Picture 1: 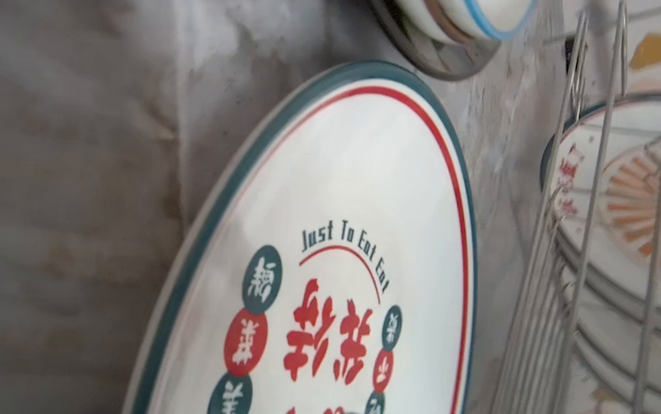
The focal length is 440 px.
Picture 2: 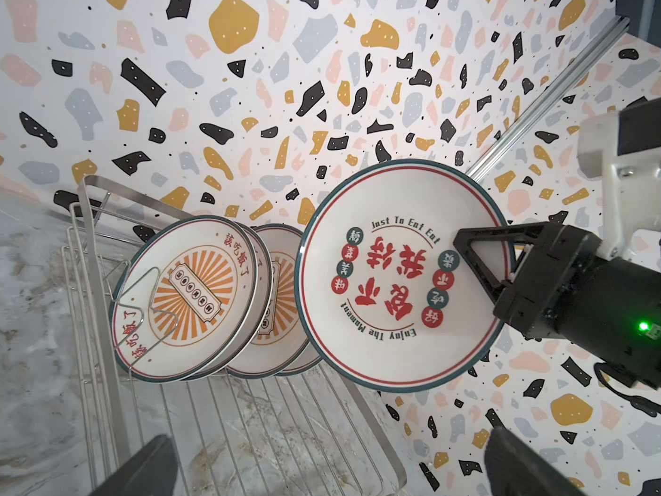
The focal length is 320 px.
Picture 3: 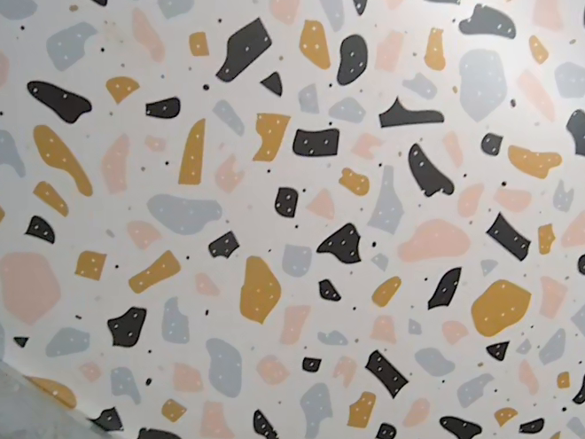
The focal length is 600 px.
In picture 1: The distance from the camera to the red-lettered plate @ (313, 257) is 14 centimeters.
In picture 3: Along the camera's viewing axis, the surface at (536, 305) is 61 centimeters out.
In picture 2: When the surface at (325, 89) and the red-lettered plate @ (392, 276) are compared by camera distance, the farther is the surface at (325, 89).
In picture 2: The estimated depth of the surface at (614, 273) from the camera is 18 centimeters.
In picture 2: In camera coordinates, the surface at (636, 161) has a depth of 19 centimeters.
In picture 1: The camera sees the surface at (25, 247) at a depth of 7 centimeters.
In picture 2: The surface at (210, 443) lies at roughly 34 centimeters from the camera.
